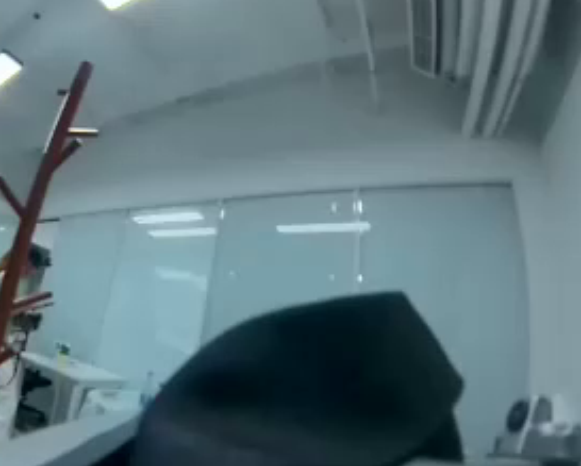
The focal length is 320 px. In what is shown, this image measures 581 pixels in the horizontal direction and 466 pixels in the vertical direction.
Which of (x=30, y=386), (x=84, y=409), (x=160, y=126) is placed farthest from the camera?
(x=160, y=126)

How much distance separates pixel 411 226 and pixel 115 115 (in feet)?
10.533

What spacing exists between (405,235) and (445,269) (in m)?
0.363

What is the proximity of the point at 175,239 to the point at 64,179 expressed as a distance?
2.158 m

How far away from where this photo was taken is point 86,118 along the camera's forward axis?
3202 mm

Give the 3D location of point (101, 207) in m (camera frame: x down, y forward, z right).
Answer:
(-0.325, 3.185, -2.091)

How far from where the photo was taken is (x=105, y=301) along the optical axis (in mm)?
2726

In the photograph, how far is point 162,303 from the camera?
2.599 metres

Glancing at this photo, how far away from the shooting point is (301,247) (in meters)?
2.577

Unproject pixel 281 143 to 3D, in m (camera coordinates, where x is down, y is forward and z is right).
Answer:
(-0.802, 2.952, -0.054)

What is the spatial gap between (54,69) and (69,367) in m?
2.921

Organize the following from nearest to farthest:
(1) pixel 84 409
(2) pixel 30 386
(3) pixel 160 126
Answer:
(1) pixel 84 409 → (2) pixel 30 386 → (3) pixel 160 126

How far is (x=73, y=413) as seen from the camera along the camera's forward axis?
1666mm

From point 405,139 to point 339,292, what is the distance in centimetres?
133.7

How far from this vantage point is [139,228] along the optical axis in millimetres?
2975

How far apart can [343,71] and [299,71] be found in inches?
16.24

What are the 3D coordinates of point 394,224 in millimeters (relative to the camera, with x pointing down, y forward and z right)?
(-64, 2504, 766)

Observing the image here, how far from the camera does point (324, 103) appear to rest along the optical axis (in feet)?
9.851

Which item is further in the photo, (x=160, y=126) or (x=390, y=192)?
(x=160, y=126)

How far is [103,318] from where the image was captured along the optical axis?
8.721ft

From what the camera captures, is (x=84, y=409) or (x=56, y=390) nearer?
(x=84, y=409)

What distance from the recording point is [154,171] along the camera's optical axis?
125.29 inches
